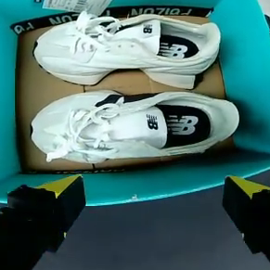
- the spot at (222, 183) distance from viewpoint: 17.4 cm.
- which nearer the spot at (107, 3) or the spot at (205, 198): The spot at (107, 3).
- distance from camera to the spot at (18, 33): 30.2 cm.
